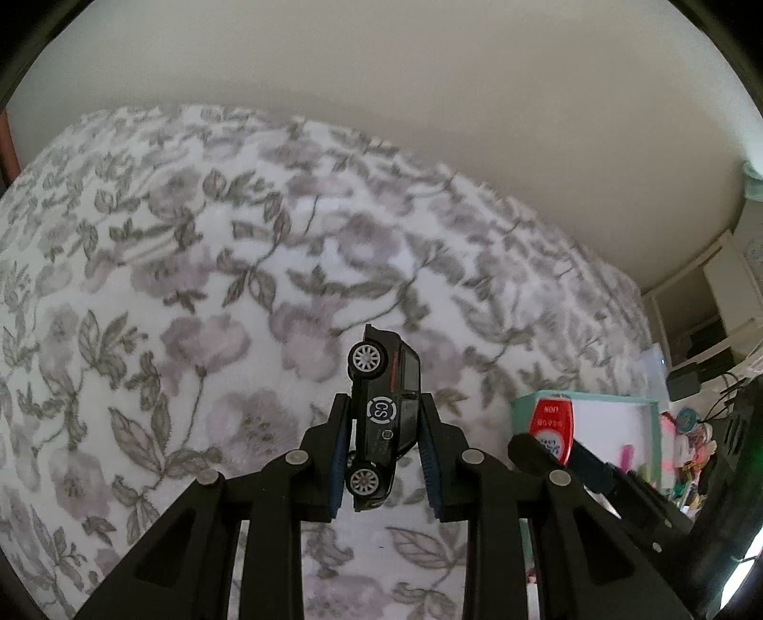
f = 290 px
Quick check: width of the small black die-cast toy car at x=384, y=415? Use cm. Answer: The small black die-cast toy car at x=384, y=415: about 2.5 cm.
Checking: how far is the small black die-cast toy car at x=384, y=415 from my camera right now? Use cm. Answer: 10.5 cm from the camera.
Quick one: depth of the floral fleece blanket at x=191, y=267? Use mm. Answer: Roughly 189 mm from the viewpoint.
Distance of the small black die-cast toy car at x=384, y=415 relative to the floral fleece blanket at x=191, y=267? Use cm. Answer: Somewhere around 18.7 cm.
